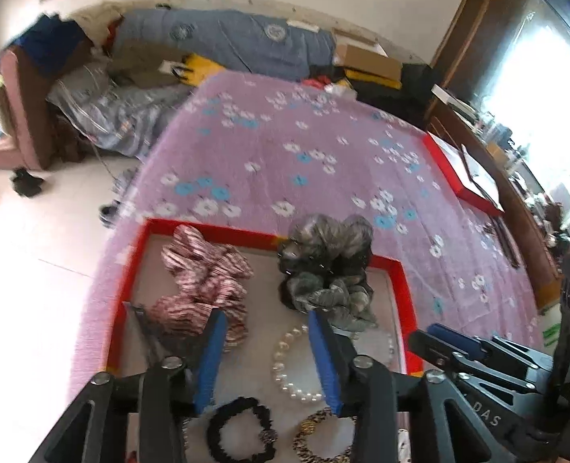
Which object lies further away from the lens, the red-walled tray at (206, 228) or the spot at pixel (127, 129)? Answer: spot at pixel (127, 129)
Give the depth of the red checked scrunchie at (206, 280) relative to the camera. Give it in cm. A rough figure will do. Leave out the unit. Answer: 17
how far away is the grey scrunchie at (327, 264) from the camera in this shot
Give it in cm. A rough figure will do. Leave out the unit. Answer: 19
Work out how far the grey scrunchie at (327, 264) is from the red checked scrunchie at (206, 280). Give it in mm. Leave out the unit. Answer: 94
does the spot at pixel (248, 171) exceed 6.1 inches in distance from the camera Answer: yep
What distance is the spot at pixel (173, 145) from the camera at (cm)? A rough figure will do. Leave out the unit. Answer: 30
